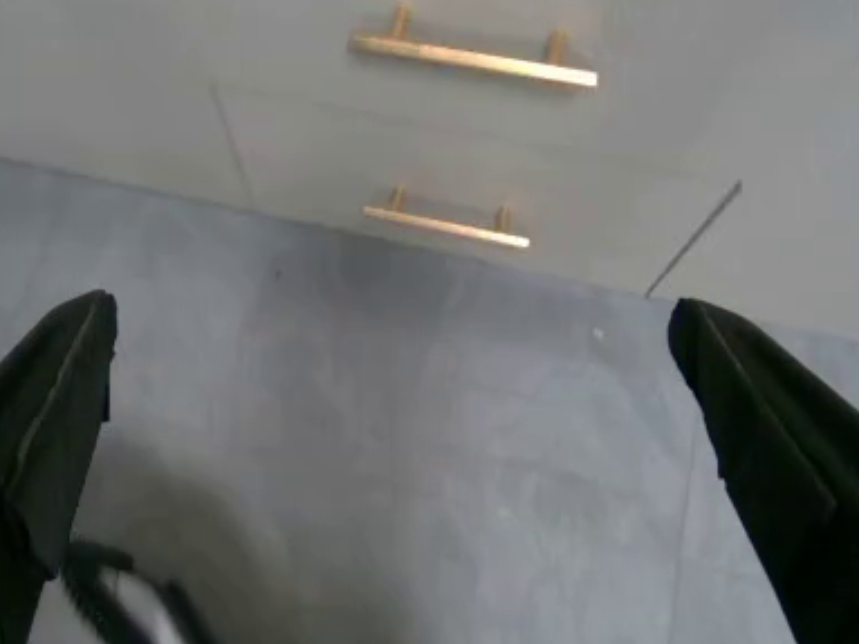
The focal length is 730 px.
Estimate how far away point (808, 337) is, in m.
0.838
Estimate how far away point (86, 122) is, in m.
0.701
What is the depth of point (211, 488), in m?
0.794
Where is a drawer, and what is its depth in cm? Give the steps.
Pixel: (608, 214)
Opposite edges: (241, 154), (687, 235)
Span in the image = √((687 − 241)² + (235 − 154)²) = 453 px
Real span ≈ 41.5 cm
Distance = focal length × real span / span in the image = 730 × 41.5 / 453 = 66.9 cm
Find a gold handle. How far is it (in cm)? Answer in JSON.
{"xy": [579, 75], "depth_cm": 47.0}
